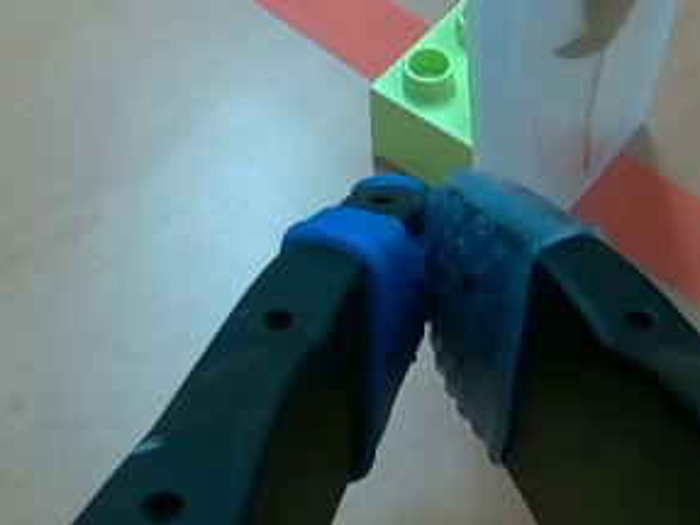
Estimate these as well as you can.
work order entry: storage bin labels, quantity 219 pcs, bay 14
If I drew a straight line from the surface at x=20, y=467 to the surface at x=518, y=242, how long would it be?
Roughly 9.4 cm.

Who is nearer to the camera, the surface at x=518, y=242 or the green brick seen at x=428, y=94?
The surface at x=518, y=242 sits closer.

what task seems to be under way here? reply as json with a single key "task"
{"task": "reaching toward or handling small items on a tabletop"}

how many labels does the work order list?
219 pcs

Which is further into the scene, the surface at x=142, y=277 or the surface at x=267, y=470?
That's the surface at x=142, y=277.

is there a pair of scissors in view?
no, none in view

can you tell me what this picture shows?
a dark two-fingered gripper with blue tips is closed over a pale tabletop with a red stripe, next to a light green toy brick and a whitish object with a grey-brown shape on it.

